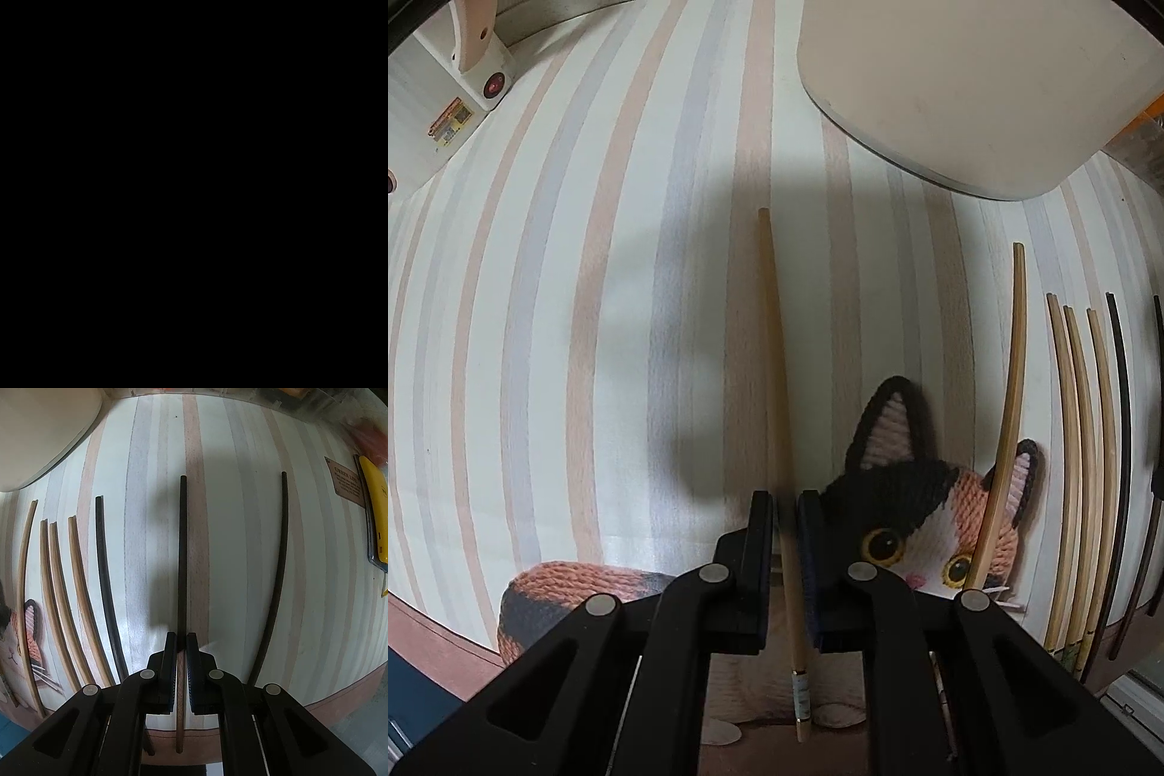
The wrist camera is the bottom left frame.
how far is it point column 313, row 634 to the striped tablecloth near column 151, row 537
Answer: Somewhere around 14.2cm.
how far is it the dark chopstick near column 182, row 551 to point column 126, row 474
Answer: Somewhere around 6.7cm.
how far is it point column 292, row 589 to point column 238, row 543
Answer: Somewhere around 5.0cm.
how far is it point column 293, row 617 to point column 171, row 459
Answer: Somewhere around 13.9cm.
